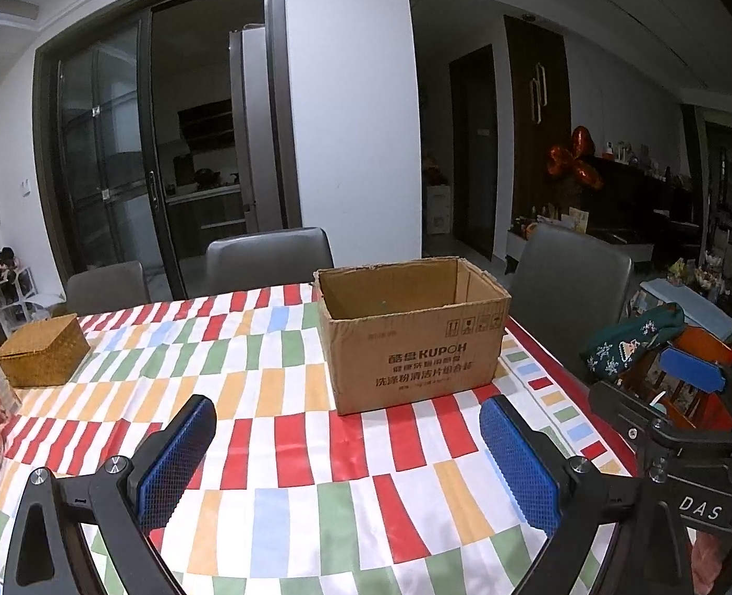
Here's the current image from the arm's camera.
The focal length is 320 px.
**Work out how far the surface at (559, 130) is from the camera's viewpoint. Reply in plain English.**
Roughly 7.0ft.

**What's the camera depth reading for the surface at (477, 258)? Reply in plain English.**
9.9ft, roughly.

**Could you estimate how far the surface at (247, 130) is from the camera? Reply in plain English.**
Maybe 4.7ft.

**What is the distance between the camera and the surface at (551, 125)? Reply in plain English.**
Around 6.9ft.

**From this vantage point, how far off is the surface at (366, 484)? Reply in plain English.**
It's roughly 1.0ft from the lens.

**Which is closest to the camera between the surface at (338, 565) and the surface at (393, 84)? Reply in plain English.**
Should be the surface at (338, 565).

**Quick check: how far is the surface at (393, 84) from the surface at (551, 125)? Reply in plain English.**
approx 5.8ft

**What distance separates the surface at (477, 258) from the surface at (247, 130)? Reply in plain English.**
Just about 7.9ft.

